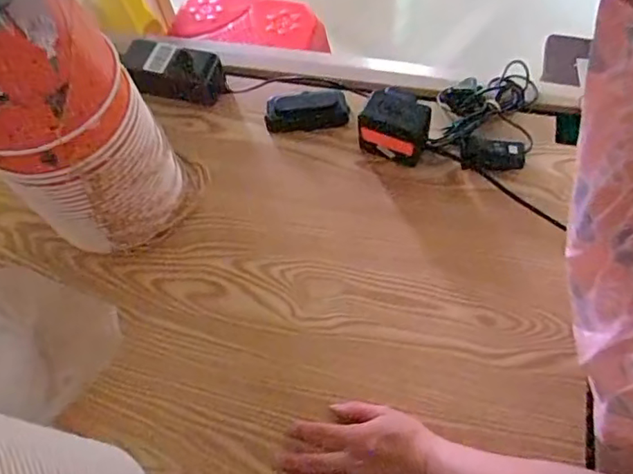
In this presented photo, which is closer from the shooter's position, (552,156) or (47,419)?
(47,419)

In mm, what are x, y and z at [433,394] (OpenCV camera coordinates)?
(119, 160, 554)

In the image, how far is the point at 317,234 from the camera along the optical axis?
0.646 metres

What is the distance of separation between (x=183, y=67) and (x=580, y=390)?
0.592 metres

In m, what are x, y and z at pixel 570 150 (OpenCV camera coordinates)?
(0.310, -0.106, 0.665)

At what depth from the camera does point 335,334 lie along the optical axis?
58.7 centimetres

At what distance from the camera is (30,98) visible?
0.440 meters

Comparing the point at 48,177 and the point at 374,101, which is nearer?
the point at 48,177

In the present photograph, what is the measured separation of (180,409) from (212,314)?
10.3 cm

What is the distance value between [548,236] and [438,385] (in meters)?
0.216

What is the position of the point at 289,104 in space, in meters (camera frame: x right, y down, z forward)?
(-0.035, -0.171, 0.708)

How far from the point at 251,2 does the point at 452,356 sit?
31.81 inches

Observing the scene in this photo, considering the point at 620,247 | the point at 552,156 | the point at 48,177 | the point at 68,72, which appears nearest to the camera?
the point at 620,247

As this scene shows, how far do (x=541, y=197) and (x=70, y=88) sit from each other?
51.5 cm

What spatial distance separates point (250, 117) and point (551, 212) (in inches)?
15.45

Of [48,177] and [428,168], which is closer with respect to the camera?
[48,177]

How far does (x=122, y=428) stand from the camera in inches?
21.67

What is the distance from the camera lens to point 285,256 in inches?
24.96

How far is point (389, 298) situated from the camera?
0.605 metres

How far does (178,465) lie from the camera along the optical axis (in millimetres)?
535

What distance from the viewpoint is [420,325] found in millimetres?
589

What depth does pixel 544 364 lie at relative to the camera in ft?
1.850

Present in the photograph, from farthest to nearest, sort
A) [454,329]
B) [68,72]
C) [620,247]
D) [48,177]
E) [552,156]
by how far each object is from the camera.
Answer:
[552,156], [454,329], [48,177], [68,72], [620,247]
